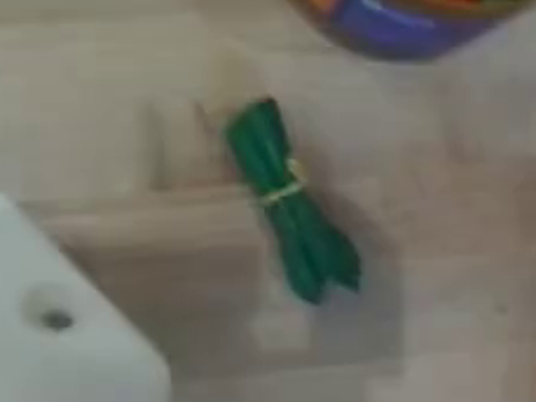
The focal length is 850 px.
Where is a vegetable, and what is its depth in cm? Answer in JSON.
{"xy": [291, 195], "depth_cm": 42.1}
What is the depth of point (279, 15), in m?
0.466
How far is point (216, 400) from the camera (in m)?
0.392
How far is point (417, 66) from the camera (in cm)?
46.6
